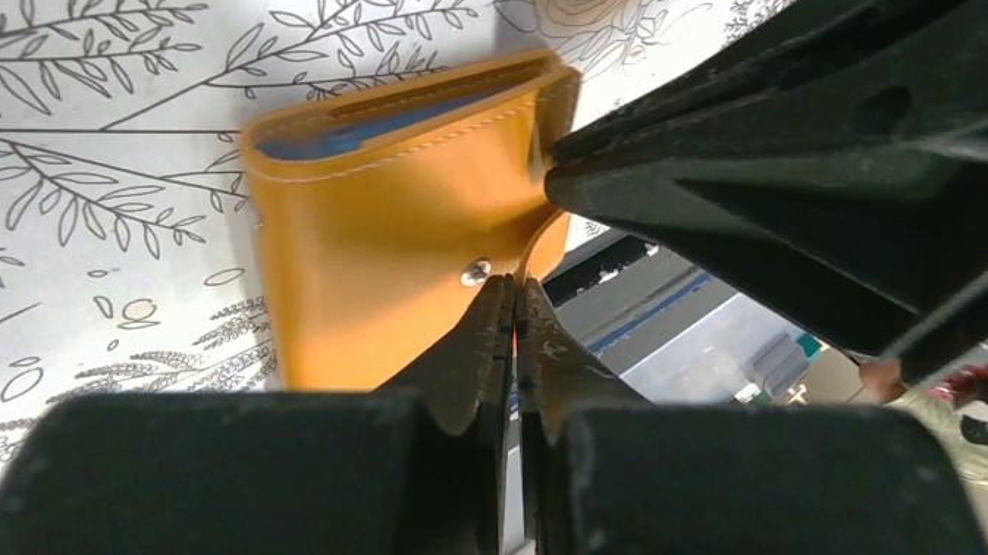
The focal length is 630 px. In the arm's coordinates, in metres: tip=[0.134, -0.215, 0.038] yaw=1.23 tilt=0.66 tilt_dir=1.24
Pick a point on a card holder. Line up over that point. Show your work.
Card holder: at (395, 169)
Where the gripper would land: (482, 255)
Offset right in the image ~ -0.017 m
Offset up in the image ~ 0.038 m
Image right, in the arm's axes = (cos(yaw), sin(yaw)) = (cos(1.23), sin(1.23)) = (0.334, 0.942)
Image up, in the arm's axes = (-sin(yaw), cos(yaw)) = (-0.942, 0.334)
Move = offset right * image right + offset up * image up = -0.017 * (0.334, 0.942) + 0.038 * (-0.942, 0.334) = (-0.041, -0.003) m
Target = tip + move = (0.134, -0.215) + (-0.041, -0.003) = (0.093, -0.218) m
Length of the move = sqrt((-0.041)**2 + (-0.003)**2) = 0.041 m
Lined up already (within 0.02 m)? 0.041 >= 0.02, so no
